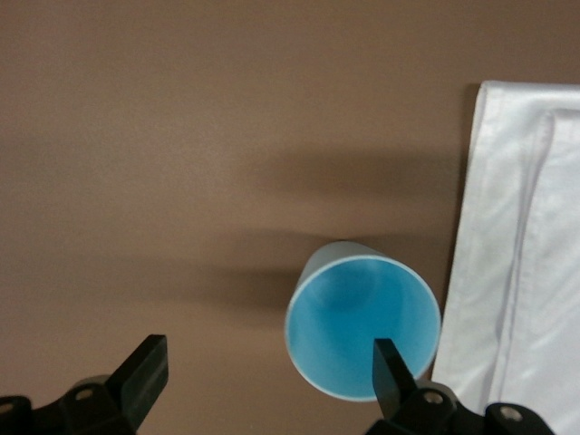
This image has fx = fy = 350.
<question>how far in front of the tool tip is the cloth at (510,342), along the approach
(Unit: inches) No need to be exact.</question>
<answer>3 in</answer>
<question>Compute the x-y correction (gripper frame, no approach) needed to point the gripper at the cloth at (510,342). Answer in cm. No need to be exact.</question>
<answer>17 cm to the right, then 3 cm down</answer>
